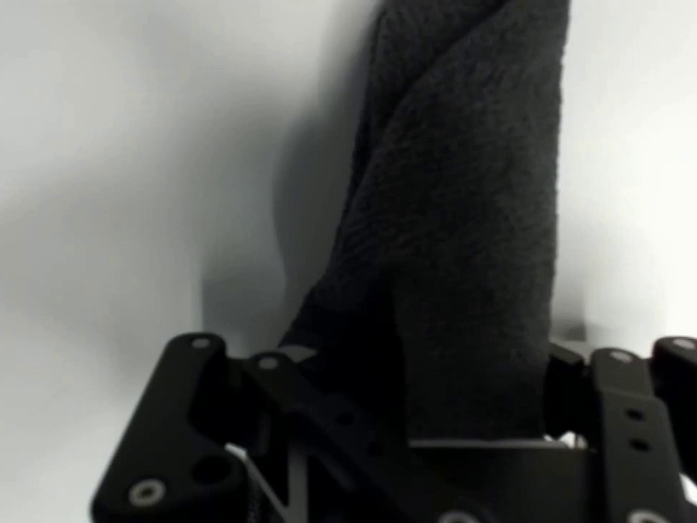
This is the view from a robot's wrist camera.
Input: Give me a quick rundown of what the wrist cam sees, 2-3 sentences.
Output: A piece of dark, fuzzy, towel-like fabric runs from the top of the frame down to the black gripper at the bottom. The background is a plain, pale surface with soft shadows beside the fabric. Round metal fasteners are visible on the gripper parts.
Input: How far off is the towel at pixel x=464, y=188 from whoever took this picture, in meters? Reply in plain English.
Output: From the viewpoint of this photo, the towel at pixel x=464, y=188 is 0.127 meters away.
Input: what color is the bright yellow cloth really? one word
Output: Charcoal
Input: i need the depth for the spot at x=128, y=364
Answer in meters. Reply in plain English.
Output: The photo places the spot at x=128, y=364 at a depth of 0.165 meters.
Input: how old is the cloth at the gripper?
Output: I can't tell the cloth's age from a photo.
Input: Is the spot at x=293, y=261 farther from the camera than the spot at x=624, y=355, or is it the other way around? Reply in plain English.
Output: Measured from the camera, the farther of the spot at x=293, y=261 and the spot at x=624, y=355 is the spot at x=293, y=261.
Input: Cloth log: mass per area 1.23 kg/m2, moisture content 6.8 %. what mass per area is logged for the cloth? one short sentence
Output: The logged mass per area is 1.23 kg/m2.
